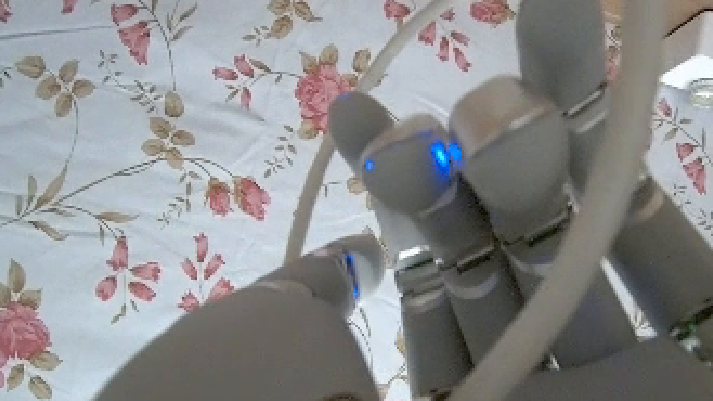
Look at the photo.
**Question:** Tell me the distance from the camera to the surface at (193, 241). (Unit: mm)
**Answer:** 485 millimeters

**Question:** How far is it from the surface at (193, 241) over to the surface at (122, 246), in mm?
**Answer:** 65 millimeters

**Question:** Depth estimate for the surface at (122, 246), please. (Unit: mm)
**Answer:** 488 millimeters

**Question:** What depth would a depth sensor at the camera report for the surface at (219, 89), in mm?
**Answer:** 506 millimeters

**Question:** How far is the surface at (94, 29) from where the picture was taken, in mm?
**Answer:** 519 millimeters

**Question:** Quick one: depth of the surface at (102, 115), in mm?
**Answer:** 507 millimeters

